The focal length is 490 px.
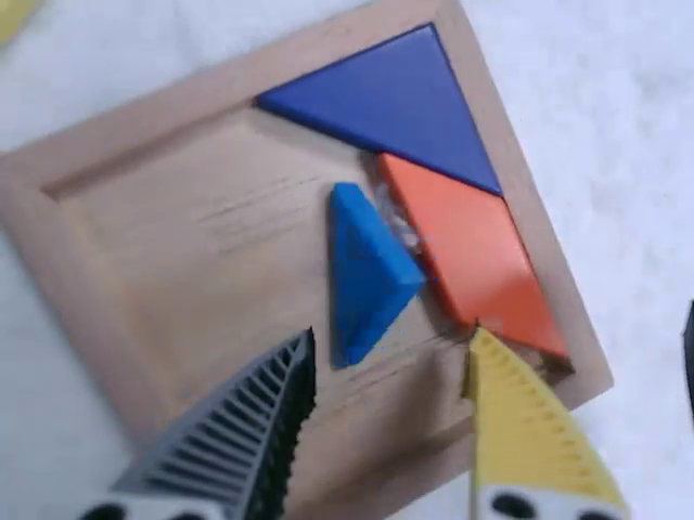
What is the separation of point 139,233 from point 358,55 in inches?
2.73

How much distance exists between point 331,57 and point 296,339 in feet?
0.23

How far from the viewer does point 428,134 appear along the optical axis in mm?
125

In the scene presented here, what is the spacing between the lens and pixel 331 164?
12.7cm

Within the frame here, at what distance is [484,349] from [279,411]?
4.8cm

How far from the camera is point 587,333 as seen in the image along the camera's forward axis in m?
0.14

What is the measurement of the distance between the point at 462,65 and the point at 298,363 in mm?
85

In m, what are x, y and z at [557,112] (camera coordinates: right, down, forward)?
(0.059, -0.042, 0.137)

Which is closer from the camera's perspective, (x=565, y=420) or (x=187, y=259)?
(x=565, y=420)

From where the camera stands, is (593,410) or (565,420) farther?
(593,410)

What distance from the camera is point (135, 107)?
11.2cm

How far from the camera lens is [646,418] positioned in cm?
14.8

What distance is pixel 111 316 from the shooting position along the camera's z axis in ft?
0.39

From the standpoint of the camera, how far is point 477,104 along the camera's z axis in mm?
127

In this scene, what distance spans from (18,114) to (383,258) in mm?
92

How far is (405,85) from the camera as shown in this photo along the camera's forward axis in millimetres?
124

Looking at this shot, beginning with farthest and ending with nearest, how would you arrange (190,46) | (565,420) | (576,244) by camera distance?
(576,244) > (190,46) > (565,420)

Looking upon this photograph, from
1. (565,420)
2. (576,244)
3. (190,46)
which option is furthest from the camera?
(576,244)

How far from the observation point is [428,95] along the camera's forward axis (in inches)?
4.91

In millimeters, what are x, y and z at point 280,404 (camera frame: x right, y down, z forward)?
(-13, 29, 98)

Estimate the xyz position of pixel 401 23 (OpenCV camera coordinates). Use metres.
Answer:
(0.013, -0.059, 0.122)

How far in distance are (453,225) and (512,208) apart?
0.02 metres

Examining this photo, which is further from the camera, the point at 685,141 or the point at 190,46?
the point at 685,141
